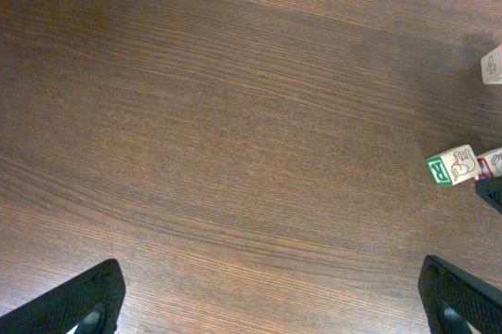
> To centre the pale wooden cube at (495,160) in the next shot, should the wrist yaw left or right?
right
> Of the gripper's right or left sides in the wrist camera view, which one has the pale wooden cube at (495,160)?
right
